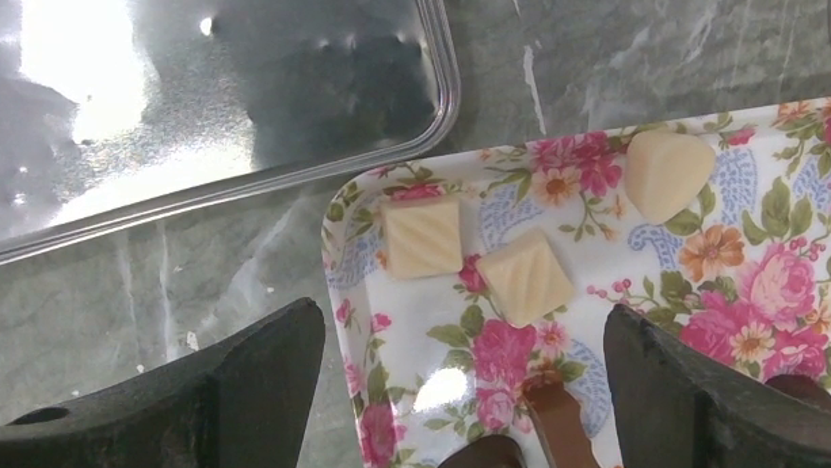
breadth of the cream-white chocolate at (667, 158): 1.1 in
